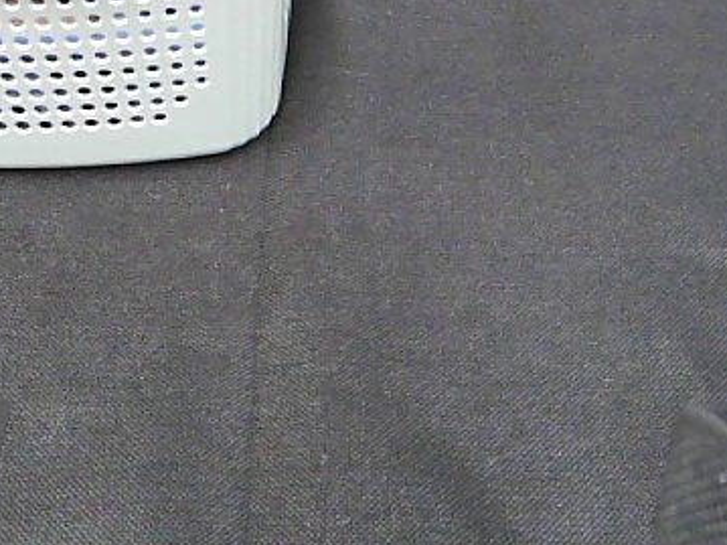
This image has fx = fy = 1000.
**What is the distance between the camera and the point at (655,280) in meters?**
Roughly 0.430 m

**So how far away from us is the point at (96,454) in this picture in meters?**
Roughly 0.376 m

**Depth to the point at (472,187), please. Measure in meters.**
Roughly 0.457 m

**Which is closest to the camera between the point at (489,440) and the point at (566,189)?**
The point at (489,440)

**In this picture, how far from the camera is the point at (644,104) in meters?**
Roughly 0.490 m

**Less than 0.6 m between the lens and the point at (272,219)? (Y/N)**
Y

